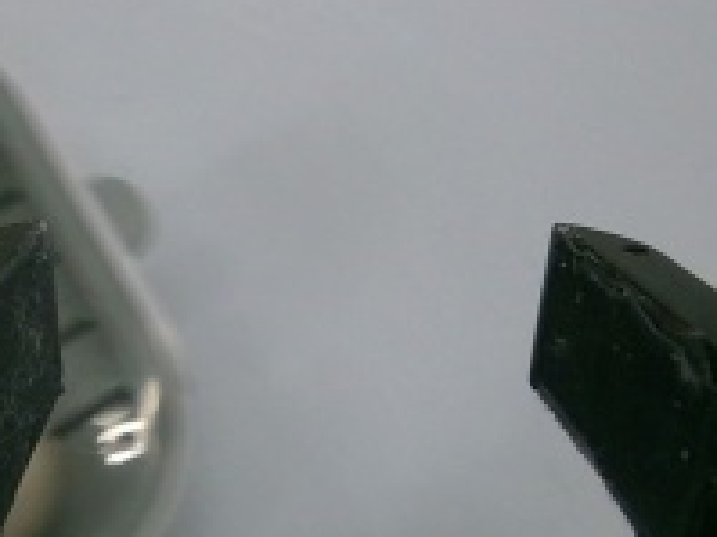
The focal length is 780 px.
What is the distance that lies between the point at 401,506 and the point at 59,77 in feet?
0.49

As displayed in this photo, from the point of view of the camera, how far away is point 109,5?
226mm

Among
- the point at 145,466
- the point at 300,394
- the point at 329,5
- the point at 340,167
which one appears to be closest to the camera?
the point at 145,466

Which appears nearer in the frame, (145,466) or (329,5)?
(145,466)

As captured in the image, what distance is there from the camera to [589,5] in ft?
0.88

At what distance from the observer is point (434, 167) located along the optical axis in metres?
0.23

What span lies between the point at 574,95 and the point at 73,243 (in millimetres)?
171

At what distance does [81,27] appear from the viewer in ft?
0.72

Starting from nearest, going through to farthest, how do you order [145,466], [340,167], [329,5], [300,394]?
[145,466] → [300,394] → [340,167] → [329,5]

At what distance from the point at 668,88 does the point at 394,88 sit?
0.09 m

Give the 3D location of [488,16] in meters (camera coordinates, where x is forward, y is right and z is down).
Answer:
(0.258, 0.040, -0.080)

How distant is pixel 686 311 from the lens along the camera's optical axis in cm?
8.8

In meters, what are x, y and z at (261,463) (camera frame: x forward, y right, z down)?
(0.190, -0.024, 0.048)

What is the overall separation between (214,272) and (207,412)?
1.47 inches

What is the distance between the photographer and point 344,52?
24.0cm

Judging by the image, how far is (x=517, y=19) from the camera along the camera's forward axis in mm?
260

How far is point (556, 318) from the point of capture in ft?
0.36

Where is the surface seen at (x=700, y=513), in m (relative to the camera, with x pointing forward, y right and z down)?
(0.081, 0.033, 0.024)

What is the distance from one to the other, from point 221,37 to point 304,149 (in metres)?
0.04

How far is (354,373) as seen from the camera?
20.5 centimetres

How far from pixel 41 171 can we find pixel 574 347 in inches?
3.98

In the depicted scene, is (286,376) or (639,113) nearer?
(286,376)
